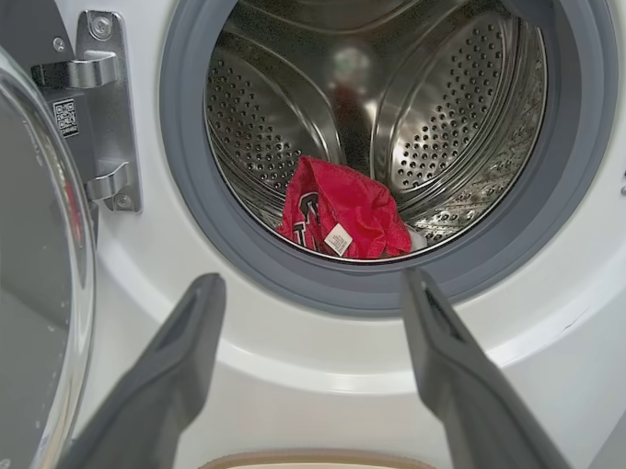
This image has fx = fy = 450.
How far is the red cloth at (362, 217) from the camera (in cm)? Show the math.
True size ≈ 14.1 cm
Edges: (287, 196), (407, 230)
Size in pixels = √((407 − 287)² + (230 − 196)²) = 125 px
Depth = focal length × true size ÷ size in pixels = 450 × 14.1 ÷ 125 = 50.8 cm
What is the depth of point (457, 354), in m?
0.076
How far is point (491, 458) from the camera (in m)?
0.061
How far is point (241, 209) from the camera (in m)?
0.391
